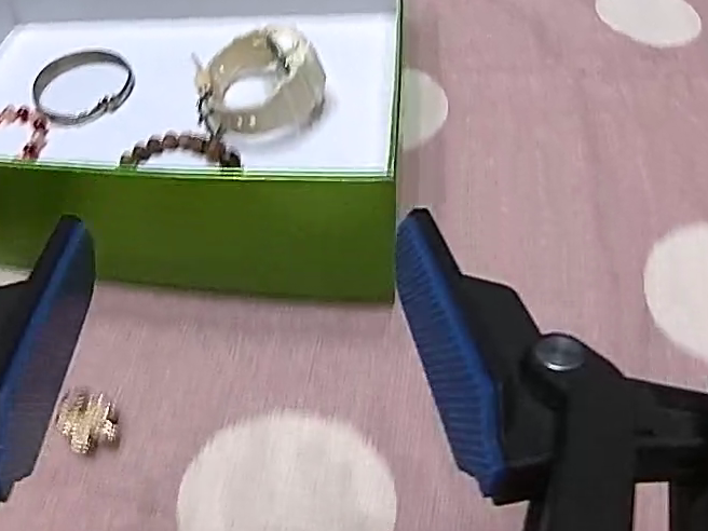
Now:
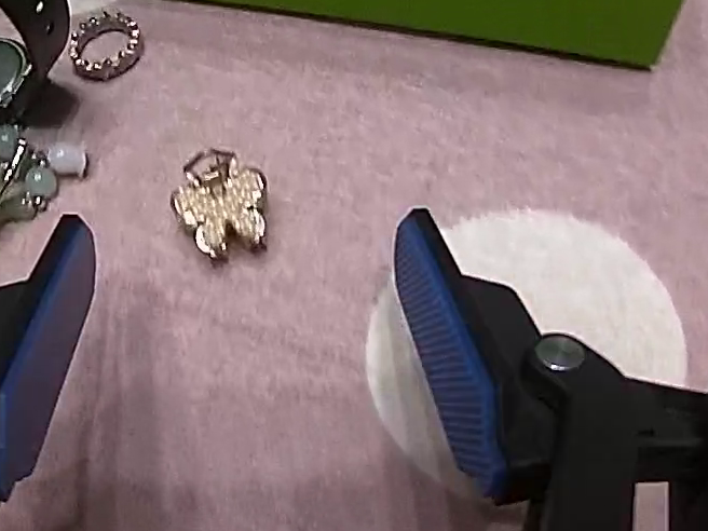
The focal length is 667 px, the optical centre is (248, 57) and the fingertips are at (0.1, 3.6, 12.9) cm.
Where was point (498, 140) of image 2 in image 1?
[269, 368]
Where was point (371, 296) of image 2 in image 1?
[181, 473]
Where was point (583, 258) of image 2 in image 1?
[322, 445]
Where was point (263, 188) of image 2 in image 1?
[114, 409]
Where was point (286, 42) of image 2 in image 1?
[133, 305]
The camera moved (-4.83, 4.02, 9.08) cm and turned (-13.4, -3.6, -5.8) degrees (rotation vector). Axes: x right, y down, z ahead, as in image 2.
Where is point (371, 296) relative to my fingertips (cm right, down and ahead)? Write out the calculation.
Match in image 1: (181, 473)
Lens distortion: too large to triangulate
Estimated depth ≈ 13.5 cm
Right of the camera ≈ 2.7 cm
Down from the camera ≈ 5.1 cm
Offset = (right, down, depth) − fingertips = (2.7, 5.1, 13.5) − (0.1, 3.6, 12.9) = (2.6, 1.5, 0.6) cm
If I closed now, would that point be between the fingertips? maybe
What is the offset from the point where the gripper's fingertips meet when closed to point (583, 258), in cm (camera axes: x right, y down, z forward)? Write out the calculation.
Match in image 1: (322, 445)
Lens distortion: too large to triangulate
Estimated depth ≈ 13.2 cm
Right of the camera ≈ 7.6 cm
Down from the camera ≈ 4.5 cm
Offset = (right, down, depth) − fingertips = (7.6, 4.5, 13.2) − (0.1, 3.6, 12.9) = (7.5, 0.9, 0.3) cm
If I closed now, would that point be between the fingertips? no
